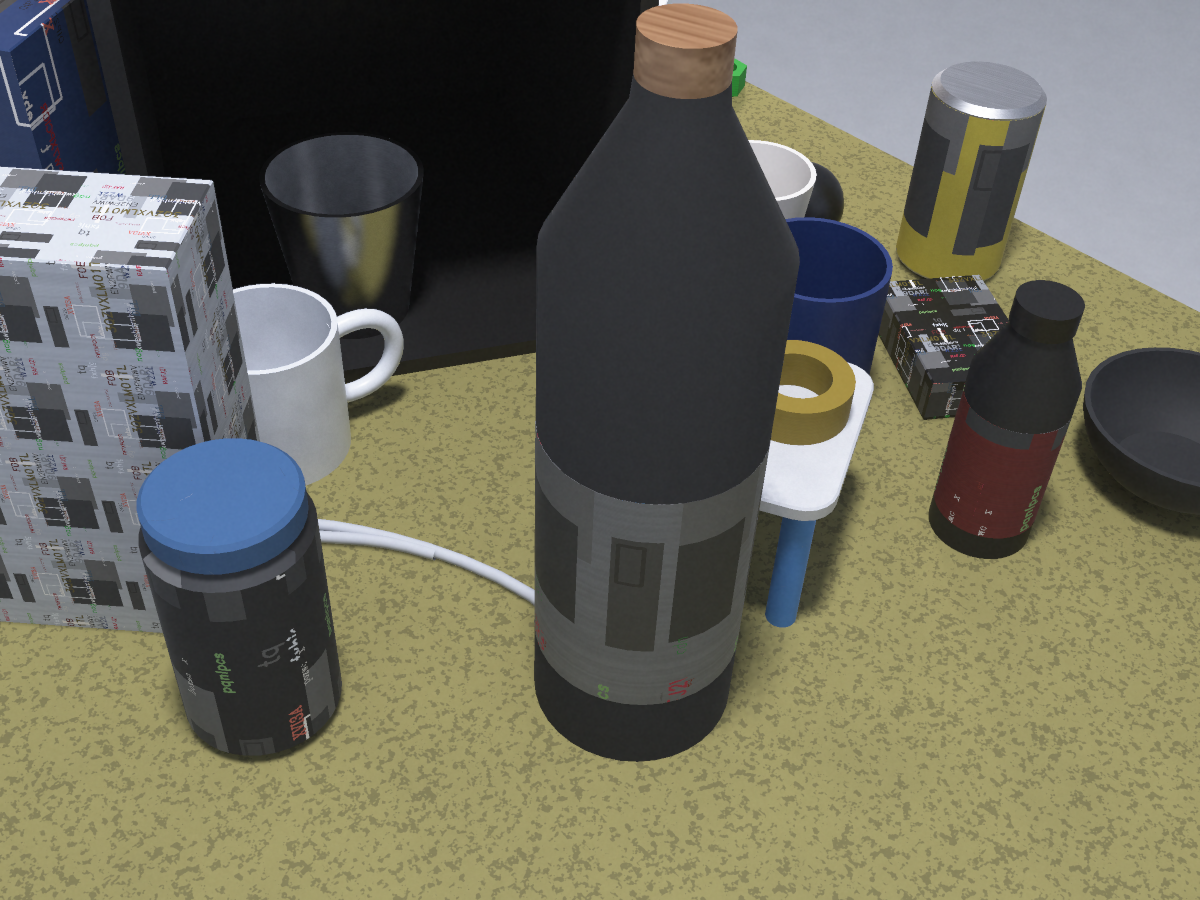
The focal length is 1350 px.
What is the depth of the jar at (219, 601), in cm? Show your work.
Actual size ≈ 6.4 cm
Opposite edges: (159, 617), (325, 575)
Size in the image = √((325 − 159)² + (617 − 575)²) = 171 px
Depth = focal length × actual size / size in the image = 1350 × 6.4 / 171 = 50.5 cm
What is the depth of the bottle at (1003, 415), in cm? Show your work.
Actual size ≈ 5.0 cm
Opposite edges: (959, 401), (1064, 436)
Size in the image = √((1064 − 959)² + (436 − 401)²) = 111 px
Depth = focal length × actual size / size in the image = 1350 × 5.0 / 111 = 60.8 cm
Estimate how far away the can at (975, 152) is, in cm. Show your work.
Actual size ≈ 12.8 cm
Opposite edges: (948, 276), (995, 63)
Size in the image = √((995 − 948)² + (276 − 63)²) = 218 px
Depth = focal length × actual size / size in the image = 1350 × 12.8 / 218 = 79.3 cm
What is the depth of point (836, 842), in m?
0.55
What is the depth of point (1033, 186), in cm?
229.8
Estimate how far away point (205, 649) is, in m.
0.52
